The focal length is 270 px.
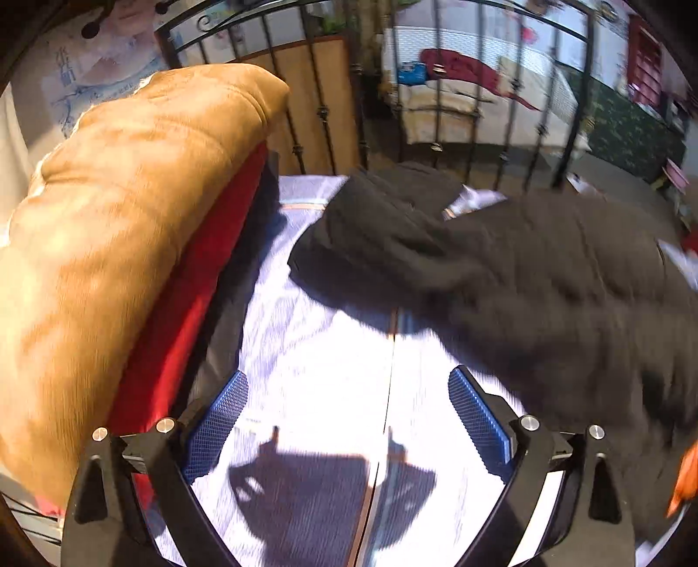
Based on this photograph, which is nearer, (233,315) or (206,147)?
(206,147)

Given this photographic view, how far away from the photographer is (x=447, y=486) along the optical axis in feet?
0.59

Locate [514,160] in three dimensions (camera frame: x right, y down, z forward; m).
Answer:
(0.994, -0.793, 1.242)

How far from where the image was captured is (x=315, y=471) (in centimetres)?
20.4

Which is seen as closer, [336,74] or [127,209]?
[127,209]

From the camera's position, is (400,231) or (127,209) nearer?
(127,209)

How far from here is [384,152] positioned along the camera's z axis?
142.6cm

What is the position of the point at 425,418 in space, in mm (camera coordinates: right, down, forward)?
(71, 115, 220)

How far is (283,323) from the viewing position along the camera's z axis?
299 mm

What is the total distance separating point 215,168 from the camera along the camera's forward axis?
0.527 ft

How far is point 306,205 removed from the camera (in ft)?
1.38

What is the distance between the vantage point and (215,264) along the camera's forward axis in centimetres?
22.4

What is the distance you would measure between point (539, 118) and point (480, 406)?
1656mm

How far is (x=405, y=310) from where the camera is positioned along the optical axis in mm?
284

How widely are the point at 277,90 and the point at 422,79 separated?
4.563ft

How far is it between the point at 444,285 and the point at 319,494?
222 mm

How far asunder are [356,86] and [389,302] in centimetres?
71.3
